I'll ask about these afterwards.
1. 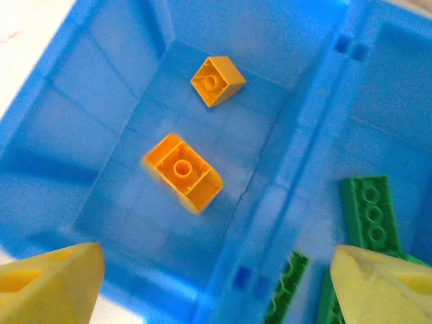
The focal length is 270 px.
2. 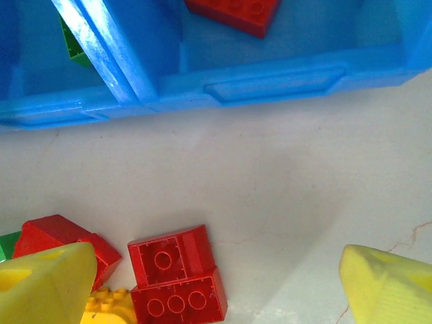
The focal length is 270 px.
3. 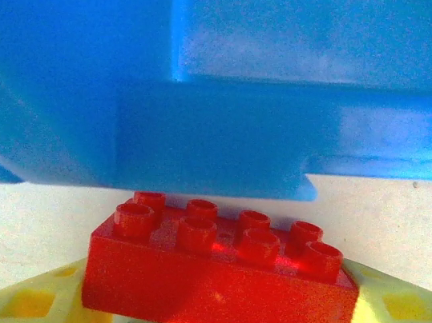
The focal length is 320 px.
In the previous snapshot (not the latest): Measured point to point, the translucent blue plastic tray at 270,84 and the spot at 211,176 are 8.4 cm apart.
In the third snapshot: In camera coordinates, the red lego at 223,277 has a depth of 7.3 cm.
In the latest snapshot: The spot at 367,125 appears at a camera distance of 9.5 cm.
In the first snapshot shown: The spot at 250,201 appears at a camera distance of 17.2 cm.
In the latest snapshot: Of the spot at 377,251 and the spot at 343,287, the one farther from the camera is the spot at 377,251.
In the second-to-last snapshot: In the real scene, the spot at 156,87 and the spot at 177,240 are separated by 10.1 cm, point to point.
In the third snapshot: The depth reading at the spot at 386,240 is 10.1 cm.
